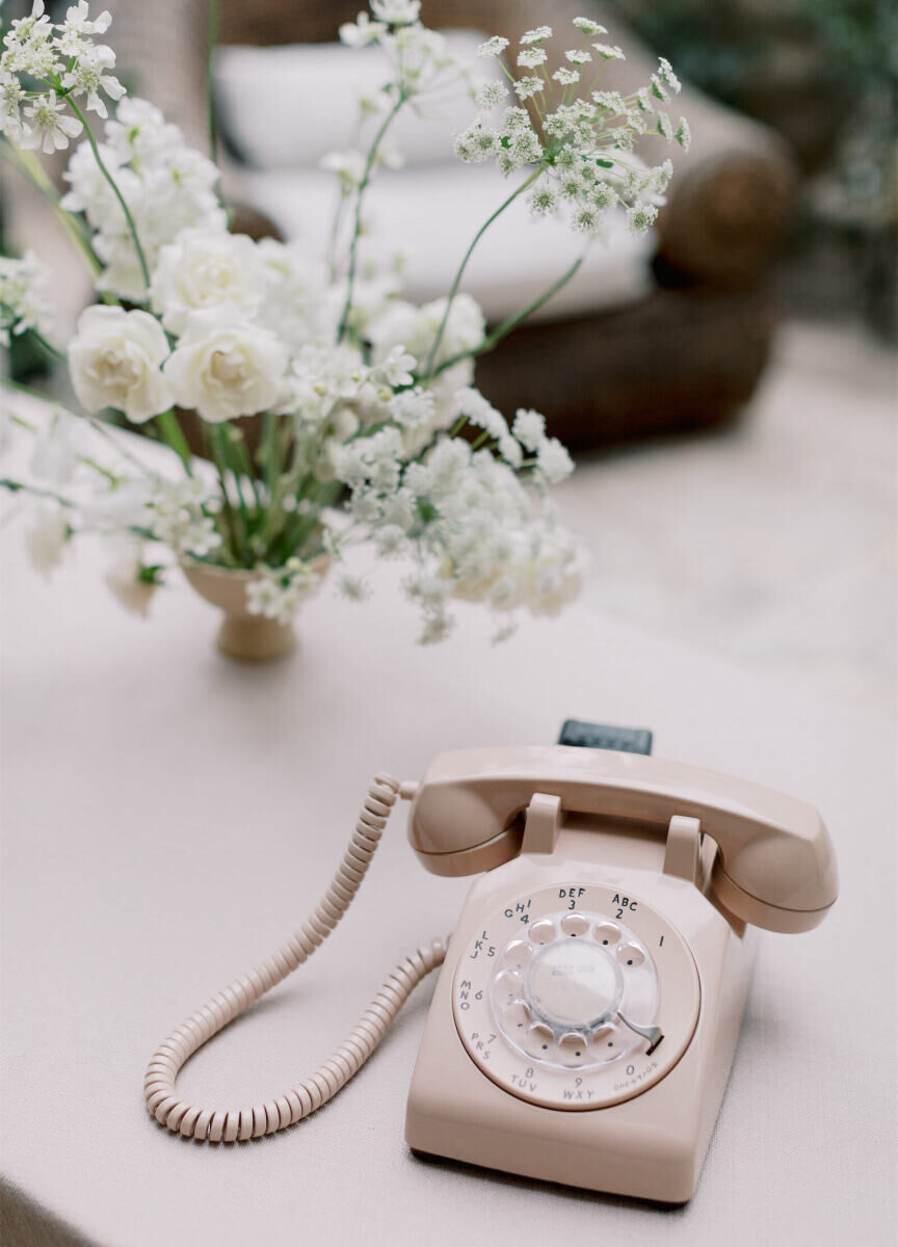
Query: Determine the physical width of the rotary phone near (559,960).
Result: Approx. 9.7in.
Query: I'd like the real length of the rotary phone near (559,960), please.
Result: Approx. 13.9in.
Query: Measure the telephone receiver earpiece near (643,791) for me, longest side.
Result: Approx. 8.8in.
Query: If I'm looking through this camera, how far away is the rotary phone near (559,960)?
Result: Approx. 36.5in.
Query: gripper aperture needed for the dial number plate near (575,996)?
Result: Approx. 4.6in.
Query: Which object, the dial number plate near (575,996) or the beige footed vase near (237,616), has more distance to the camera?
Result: The beige footed vase.
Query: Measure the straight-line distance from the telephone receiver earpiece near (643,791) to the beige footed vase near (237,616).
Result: Approx. 15.2in.
